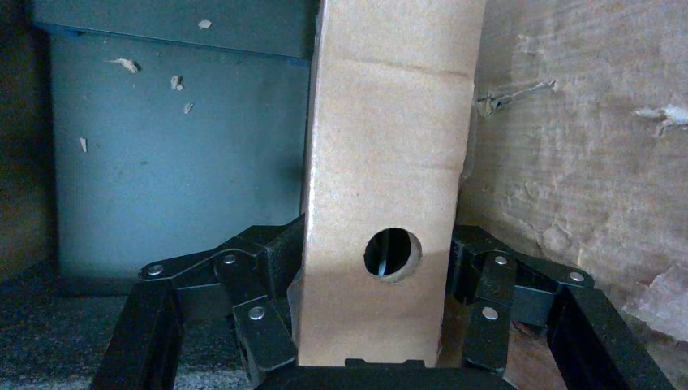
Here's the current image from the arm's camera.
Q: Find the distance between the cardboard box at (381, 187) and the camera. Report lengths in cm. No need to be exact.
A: 12
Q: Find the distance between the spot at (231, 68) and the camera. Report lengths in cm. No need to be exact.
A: 24
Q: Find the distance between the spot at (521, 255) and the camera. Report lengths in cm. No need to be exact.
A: 12
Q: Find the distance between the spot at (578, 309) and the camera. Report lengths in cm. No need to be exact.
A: 9
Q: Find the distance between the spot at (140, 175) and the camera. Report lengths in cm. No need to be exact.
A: 24
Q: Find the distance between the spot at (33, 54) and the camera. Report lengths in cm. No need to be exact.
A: 21
